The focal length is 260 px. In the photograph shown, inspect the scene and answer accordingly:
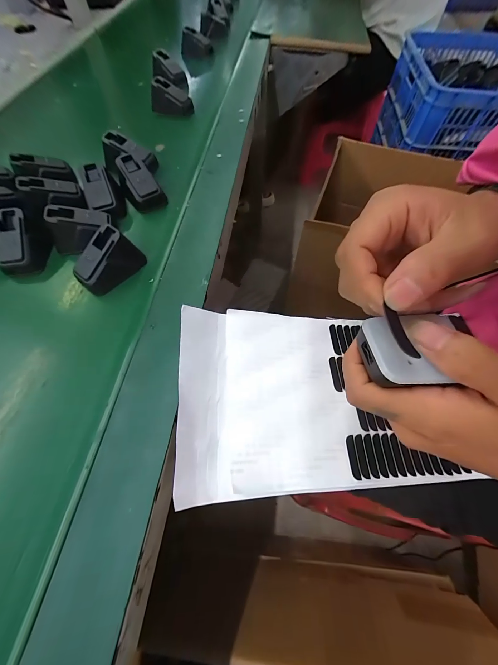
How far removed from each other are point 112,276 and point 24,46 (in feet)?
3.260

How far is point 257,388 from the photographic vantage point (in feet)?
0.809

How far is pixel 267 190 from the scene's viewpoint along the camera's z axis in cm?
140.3

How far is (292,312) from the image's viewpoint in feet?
2.546

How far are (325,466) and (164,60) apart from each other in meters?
0.746

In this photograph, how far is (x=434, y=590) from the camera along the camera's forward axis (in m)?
0.496

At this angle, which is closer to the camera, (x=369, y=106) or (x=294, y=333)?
(x=294, y=333)

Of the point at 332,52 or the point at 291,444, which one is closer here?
the point at 291,444

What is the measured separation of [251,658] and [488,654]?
351 millimetres

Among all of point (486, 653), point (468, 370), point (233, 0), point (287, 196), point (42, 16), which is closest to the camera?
point (468, 370)

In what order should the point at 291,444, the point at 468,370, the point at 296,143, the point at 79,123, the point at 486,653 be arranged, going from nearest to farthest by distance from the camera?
the point at 468,370 < the point at 291,444 < the point at 486,653 < the point at 79,123 < the point at 296,143

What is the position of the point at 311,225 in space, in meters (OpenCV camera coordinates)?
(0.135, -0.230, 0.555)

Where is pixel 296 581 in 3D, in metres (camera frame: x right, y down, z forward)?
(0.090, 0.466, 0.486)

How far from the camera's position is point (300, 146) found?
1.258m

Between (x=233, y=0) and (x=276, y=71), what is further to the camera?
(x=233, y=0)

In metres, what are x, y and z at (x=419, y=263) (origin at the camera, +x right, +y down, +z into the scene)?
(0.089, -0.036, 0.136)

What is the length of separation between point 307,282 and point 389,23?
3.429 feet

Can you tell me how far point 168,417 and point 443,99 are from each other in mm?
856

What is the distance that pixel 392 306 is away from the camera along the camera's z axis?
139mm

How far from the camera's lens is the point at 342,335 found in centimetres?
29.7

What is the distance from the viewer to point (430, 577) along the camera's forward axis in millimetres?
529

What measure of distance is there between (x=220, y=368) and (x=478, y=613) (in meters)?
0.659

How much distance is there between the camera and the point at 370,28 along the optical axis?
938 millimetres
